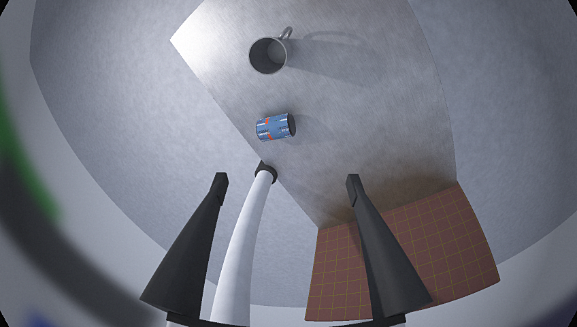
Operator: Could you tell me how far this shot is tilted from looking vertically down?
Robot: 38°
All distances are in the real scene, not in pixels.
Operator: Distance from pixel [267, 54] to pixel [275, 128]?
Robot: 22.0 centimeters
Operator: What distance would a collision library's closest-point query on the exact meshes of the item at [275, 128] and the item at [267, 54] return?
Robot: 14.2 centimeters
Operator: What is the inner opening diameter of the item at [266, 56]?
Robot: 8.8 centimeters
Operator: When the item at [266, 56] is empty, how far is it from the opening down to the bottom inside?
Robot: 12.5 centimeters
